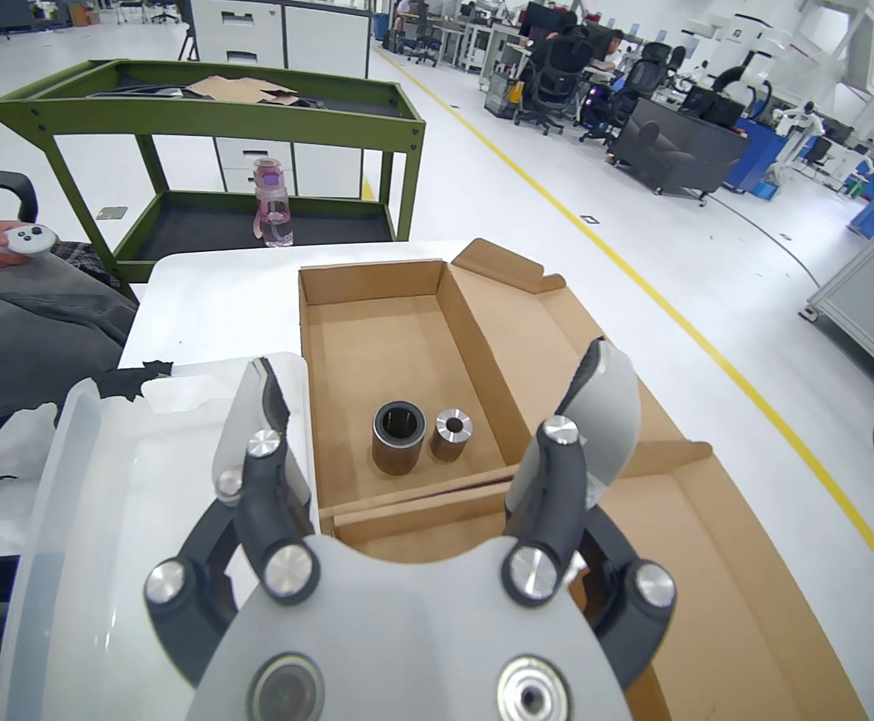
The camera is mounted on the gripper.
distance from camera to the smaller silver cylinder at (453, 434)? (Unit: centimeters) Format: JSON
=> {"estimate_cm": 33.6}
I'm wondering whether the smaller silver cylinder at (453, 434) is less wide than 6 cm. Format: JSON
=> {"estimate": true}
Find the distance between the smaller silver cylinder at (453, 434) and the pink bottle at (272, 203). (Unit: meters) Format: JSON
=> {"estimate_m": 0.766}
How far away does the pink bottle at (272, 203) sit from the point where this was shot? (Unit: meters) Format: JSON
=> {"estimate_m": 0.801}
